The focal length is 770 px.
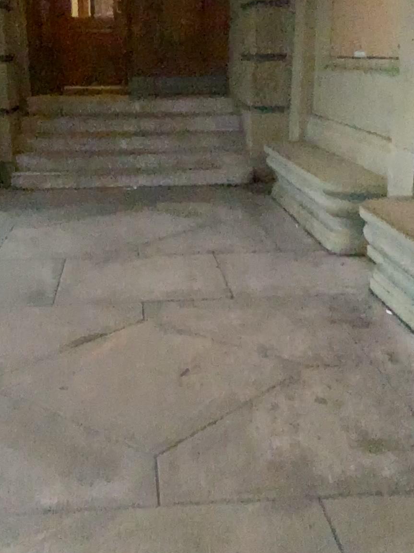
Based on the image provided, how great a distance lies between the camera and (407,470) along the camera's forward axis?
8.13 feet

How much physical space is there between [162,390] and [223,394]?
0.25 metres

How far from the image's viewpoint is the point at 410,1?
4.41 metres

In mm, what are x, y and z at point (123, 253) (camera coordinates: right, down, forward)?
(-537, -144, 4870)

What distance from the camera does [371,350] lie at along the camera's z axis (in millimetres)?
3401

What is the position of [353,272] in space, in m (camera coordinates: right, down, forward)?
(0.86, -0.03, 4.56)

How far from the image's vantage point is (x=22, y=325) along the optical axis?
3.72 m

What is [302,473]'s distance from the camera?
2.45 m

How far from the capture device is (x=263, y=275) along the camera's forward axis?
4.46 metres

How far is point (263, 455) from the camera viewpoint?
2561 mm

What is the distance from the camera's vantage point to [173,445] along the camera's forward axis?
2637 mm

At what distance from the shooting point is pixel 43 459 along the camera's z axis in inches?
100

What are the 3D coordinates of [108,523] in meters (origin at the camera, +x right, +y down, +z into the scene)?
(-0.28, 0.71, 2.20)
